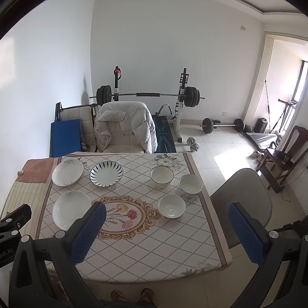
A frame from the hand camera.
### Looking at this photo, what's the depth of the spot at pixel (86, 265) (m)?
Maybe 0.397m.

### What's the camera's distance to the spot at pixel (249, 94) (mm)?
It's about 2338mm away.

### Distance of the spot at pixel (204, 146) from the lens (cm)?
The spot at pixel (204, 146) sits about 223.3cm away.

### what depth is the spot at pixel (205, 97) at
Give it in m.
2.431m or so.

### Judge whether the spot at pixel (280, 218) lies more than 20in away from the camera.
Yes

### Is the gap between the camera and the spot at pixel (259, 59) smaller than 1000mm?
No

